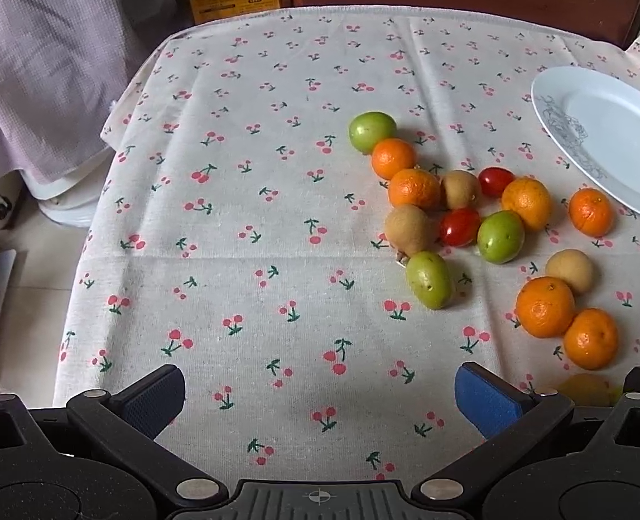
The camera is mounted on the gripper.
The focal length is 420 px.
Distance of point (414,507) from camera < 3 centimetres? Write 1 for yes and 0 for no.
0
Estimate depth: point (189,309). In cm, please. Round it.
It's roughly 22 centimetres from the lens.
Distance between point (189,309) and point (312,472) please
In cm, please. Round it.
Straight line: 11 centimetres.
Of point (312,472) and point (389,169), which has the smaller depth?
point (312,472)
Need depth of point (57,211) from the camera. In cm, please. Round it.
The camera is 65 centimetres from point (57,211).
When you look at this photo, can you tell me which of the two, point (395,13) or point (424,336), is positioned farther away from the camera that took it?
It would be point (395,13).
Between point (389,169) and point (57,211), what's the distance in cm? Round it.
The distance is about 66 centimetres.
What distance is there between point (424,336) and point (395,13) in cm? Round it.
Roughly 36 centimetres in a straight line.
